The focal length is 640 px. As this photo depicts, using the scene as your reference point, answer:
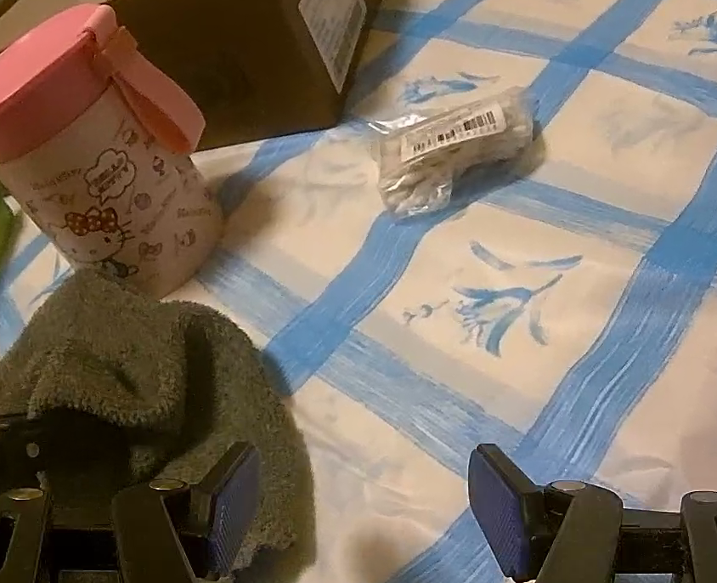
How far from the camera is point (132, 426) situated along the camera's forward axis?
0.215 metres

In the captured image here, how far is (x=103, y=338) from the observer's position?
0.763 feet

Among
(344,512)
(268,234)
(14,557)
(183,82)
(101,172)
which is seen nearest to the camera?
(14,557)

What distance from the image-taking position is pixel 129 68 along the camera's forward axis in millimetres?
255

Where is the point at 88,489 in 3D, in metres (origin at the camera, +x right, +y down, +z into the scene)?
(-0.095, 0.069, 0.202)

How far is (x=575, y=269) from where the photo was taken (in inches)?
9.58

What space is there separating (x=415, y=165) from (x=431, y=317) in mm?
71

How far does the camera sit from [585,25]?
34.8 centimetres

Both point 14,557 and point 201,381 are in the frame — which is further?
point 201,381

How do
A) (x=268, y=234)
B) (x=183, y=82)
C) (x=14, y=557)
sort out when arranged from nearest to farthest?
(x=14, y=557), (x=268, y=234), (x=183, y=82)

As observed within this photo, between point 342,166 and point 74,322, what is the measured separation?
0.165 metres

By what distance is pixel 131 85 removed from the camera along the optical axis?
0.257 meters

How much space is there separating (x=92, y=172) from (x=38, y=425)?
123 millimetres

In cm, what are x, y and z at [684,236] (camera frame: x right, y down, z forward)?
(13.1, -2.3, 23.2)

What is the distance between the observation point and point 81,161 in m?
0.259

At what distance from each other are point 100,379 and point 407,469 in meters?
0.115

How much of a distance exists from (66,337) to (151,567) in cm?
17.6

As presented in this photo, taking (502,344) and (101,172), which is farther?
(101,172)

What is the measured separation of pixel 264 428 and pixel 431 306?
0.083 meters

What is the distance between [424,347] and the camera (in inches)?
9.75

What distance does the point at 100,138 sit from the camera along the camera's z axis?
260 millimetres

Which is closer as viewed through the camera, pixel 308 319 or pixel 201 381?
pixel 201 381

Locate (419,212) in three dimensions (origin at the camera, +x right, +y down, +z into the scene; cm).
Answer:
(2.8, -3.6, 28.9)
